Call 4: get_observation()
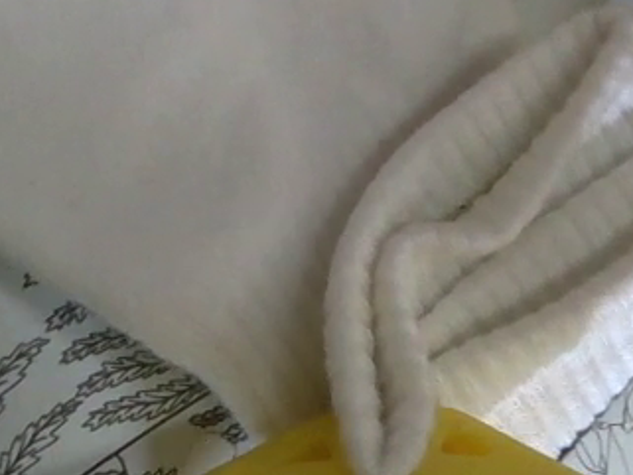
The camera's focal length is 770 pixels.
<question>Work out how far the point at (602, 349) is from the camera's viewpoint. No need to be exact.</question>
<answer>9 cm</answer>
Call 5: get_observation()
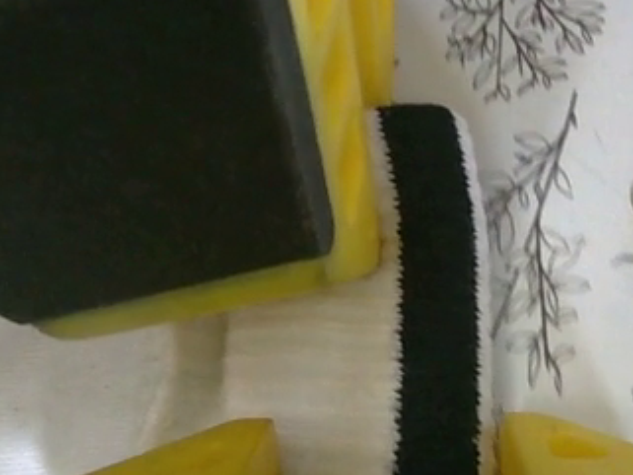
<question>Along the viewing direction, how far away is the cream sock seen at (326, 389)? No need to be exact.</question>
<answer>10 cm</answer>
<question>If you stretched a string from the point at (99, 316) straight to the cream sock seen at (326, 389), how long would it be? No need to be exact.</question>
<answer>3 cm</answer>
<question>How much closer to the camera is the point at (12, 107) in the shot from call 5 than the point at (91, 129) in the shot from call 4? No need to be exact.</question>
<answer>3 cm</answer>
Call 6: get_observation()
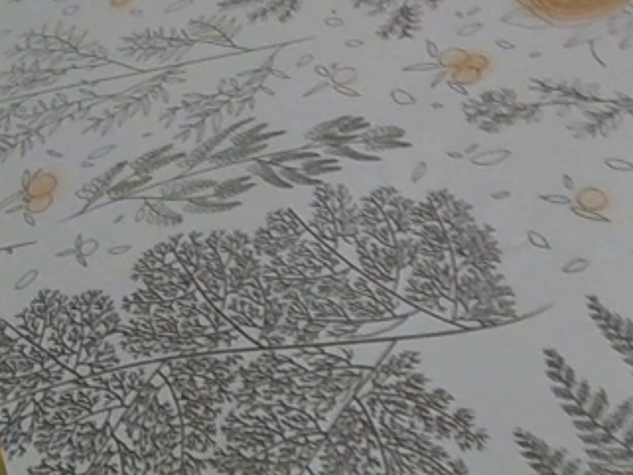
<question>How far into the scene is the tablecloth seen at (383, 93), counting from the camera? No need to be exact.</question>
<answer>25 cm</answer>
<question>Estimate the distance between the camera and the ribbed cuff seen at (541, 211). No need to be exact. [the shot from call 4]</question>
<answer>10 cm</answer>
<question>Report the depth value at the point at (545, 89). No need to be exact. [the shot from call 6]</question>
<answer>23 cm</answer>
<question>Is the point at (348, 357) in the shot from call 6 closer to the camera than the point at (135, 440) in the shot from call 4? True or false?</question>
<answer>false</answer>
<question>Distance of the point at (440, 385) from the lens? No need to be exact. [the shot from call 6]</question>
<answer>19 cm</answer>
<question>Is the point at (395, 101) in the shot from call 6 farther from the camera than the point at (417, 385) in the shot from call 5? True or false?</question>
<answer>true</answer>
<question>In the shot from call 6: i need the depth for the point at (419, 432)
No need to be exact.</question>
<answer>18 cm</answer>
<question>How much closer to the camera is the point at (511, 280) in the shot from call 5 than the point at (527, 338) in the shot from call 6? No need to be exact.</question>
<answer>8 cm</answer>
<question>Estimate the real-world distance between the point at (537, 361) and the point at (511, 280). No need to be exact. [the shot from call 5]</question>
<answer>1 cm</answer>
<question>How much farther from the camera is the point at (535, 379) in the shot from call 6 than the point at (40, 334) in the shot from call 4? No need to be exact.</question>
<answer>9 cm</answer>
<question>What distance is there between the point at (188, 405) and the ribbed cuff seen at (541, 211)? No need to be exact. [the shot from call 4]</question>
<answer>5 cm</answer>
